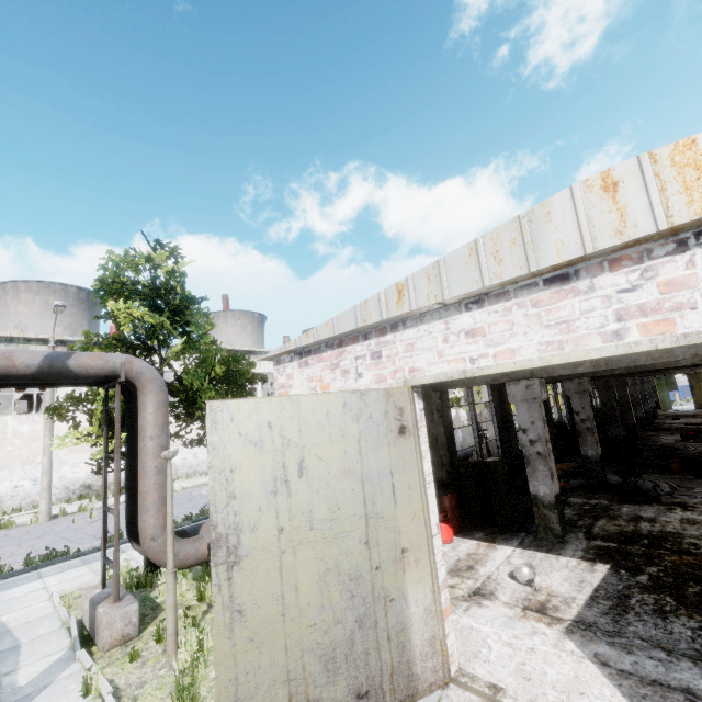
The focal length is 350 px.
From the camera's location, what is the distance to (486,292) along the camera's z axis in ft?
14.7

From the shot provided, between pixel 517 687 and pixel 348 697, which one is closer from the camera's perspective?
pixel 348 697

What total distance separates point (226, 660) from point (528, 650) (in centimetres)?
419

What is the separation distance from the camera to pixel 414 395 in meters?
5.25

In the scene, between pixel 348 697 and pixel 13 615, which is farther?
pixel 13 615

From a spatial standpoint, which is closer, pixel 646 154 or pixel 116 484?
pixel 646 154

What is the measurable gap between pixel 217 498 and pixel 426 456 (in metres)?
2.91

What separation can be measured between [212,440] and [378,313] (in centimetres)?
294

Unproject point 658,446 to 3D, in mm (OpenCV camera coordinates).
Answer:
(16586, 5174, 18922)

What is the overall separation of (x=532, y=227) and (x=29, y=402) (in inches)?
1778

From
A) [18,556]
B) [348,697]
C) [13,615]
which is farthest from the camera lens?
[18,556]

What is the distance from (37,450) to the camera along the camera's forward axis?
20.3m

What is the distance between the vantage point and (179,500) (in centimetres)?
1844

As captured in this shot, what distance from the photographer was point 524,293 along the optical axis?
4.18 meters

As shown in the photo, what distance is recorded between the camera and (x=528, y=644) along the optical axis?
16.8ft

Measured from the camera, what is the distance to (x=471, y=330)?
15.1ft

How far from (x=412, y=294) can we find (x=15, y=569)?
1452 cm

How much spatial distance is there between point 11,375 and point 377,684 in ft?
24.2

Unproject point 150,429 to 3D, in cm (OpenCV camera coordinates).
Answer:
(-421, 165, 739)

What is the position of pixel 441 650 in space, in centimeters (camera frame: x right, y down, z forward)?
(118, 391, 458)

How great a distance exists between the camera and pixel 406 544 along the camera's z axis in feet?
15.3

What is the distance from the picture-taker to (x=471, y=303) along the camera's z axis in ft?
15.2

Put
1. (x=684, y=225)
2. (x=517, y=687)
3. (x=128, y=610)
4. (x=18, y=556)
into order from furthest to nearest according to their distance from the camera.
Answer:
(x=18, y=556) > (x=128, y=610) > (x=517, y=687) > (x=684, y=225)
